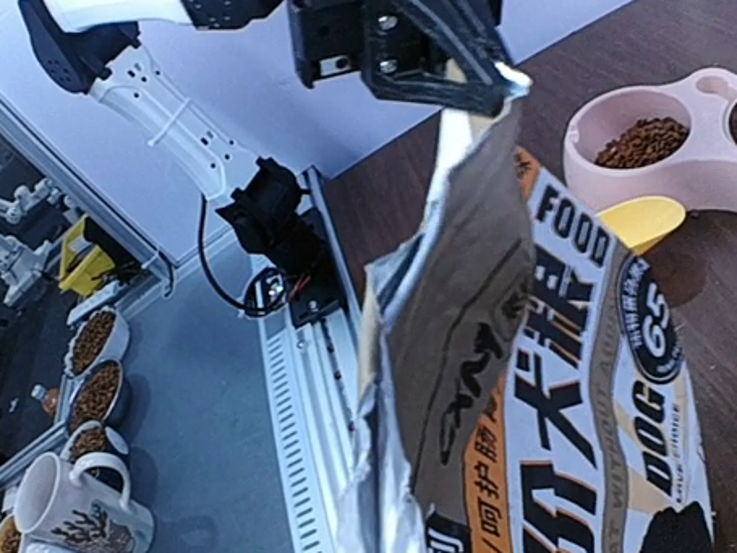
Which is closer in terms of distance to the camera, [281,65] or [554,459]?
[554,459]

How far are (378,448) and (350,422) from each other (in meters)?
0.43

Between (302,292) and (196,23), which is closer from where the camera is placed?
(196,23)

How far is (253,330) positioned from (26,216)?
91.1 centimetres

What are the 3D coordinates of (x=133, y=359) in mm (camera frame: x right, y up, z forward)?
(-358, -123, 780)

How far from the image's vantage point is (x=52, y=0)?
383 mm

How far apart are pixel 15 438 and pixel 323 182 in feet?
8.63

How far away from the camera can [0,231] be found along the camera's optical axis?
118.7 centimetres

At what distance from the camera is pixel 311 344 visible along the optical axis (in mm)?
594

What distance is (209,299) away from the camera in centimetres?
76.6

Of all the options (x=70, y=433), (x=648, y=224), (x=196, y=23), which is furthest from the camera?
(x=70, y=433)

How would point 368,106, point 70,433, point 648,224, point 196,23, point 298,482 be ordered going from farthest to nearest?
point 368,106
point 70,433
point 298,482
point 648,224
point 196,23

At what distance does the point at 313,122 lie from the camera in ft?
2.58

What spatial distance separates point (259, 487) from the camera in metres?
0.51

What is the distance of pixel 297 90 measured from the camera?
0.75 meters

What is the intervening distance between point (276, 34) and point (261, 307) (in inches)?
14.45

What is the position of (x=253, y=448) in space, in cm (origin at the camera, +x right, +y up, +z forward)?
(-12.0, -17.6, 54.1)

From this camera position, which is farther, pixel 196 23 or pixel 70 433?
pixel 70 433

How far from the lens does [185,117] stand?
522 millimetres

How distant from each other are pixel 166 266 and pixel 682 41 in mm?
833

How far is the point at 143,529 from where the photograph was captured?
1.719 ft

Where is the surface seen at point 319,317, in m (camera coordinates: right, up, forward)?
(-0.054, -0.045, 0.612)

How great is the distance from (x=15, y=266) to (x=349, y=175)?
3.285 ft
